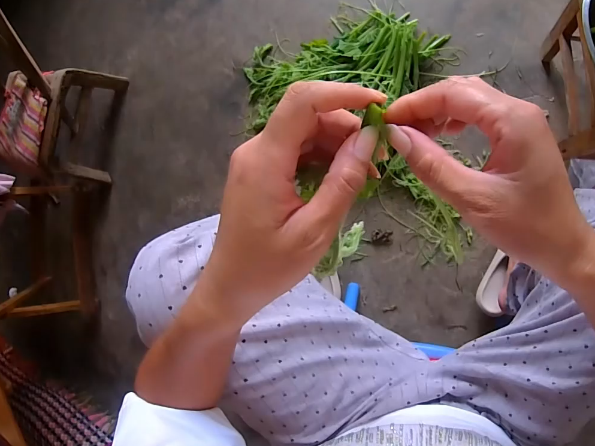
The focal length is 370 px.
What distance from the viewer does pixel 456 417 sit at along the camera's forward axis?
0.36 meters

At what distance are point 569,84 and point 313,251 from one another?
621 mm

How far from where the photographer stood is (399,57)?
678 mm

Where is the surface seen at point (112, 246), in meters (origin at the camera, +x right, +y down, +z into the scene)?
(-0.613, 0.079, 1.109)

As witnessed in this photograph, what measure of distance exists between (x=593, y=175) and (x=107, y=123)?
1324mm

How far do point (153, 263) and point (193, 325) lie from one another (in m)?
0.15

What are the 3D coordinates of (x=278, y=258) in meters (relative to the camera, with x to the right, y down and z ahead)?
(-0.010, 0.018, 0.183)

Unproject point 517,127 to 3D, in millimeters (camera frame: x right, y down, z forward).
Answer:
(98, -43, 141)

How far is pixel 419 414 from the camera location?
37.1 centimetres

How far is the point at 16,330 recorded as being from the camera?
1.20m

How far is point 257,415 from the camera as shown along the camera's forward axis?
38.2 centimetres

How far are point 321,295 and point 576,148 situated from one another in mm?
504

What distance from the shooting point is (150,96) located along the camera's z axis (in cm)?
98.6

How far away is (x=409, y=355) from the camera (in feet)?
1.60

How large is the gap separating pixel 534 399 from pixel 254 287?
35.1 centimetres

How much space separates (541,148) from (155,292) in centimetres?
33.1

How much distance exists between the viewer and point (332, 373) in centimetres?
42.0

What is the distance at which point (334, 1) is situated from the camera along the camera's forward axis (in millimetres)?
771
